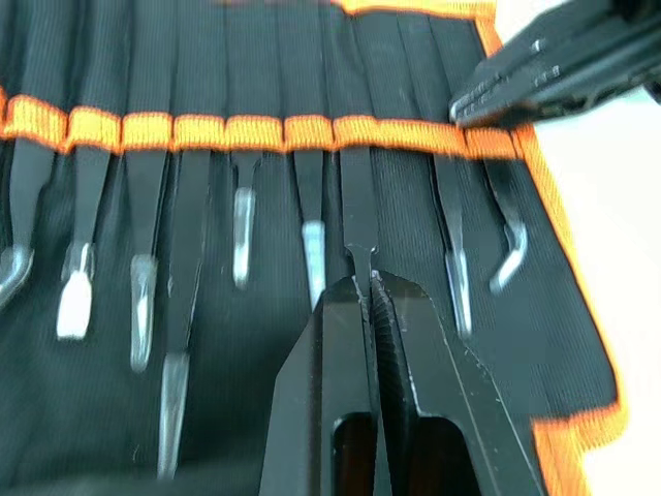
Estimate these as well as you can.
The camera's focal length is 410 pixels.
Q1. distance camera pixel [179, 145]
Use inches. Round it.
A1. Estimated at 5 inches.

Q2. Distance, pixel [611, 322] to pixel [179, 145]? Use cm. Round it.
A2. My estimate is 14 centimetres.

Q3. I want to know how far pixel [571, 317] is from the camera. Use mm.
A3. Estimated at 117 millimetres.

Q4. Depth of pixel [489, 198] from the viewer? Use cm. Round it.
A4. 13 centimetres from the camera.

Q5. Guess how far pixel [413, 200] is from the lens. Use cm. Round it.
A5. The camera is 12 centimetres from pixel [413, 200].

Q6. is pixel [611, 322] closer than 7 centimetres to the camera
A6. Nope

